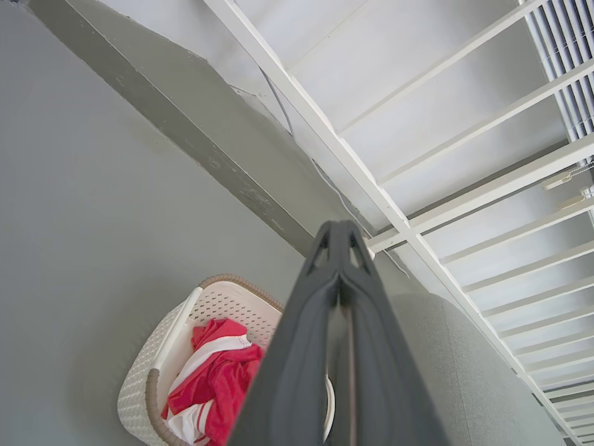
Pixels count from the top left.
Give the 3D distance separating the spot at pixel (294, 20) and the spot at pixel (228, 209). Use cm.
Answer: That's roughly 51.7 centimetres.
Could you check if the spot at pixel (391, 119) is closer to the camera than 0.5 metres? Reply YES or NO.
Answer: NO
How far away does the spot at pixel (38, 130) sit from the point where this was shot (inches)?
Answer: Estimated at 19.5 inches.
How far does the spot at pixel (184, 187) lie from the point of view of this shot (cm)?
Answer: I'd say 66.3 centimetres.
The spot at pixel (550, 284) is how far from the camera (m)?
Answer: Roughly 1.047 metres.
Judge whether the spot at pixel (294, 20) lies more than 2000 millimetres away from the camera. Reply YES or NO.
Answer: NO
